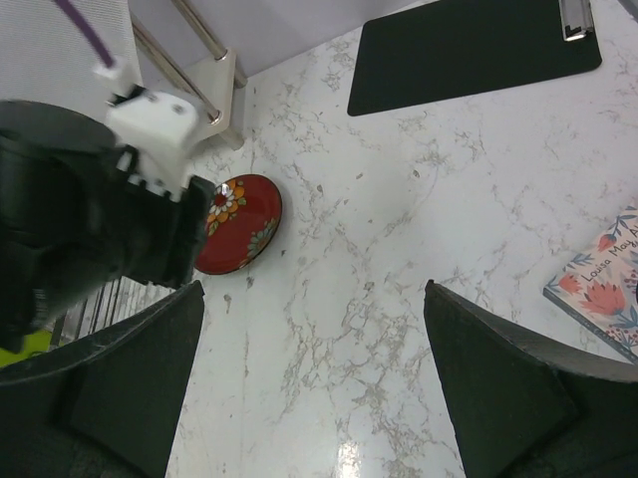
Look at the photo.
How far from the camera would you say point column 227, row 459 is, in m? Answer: Looks like 0.405 m.
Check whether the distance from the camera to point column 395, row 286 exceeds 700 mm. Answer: No.
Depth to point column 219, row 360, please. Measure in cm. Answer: 46.5 cm from the camera.
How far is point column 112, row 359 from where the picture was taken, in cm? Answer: It's roughly 8.4 cm from the lens.
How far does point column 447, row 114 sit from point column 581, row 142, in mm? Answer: It's about 155 mm.
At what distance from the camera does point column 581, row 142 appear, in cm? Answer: 40.2 cm, roughly.
